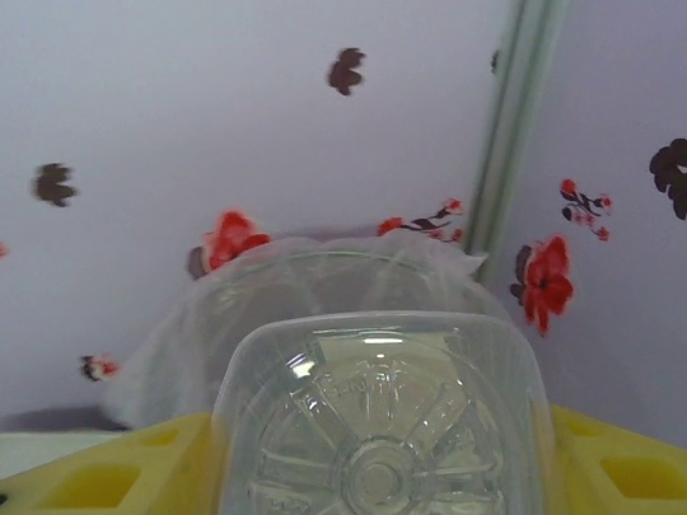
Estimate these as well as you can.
Point [174, 402] is at a depth of 302 millimetres.
A string stretched from point [604, 383] to point [93, 403] would measure 552 millimetres.
Point [94, 460] sits 74 millimetres from the camera.
Point [138, 66] appears at a camera distance of 387 millimetres.
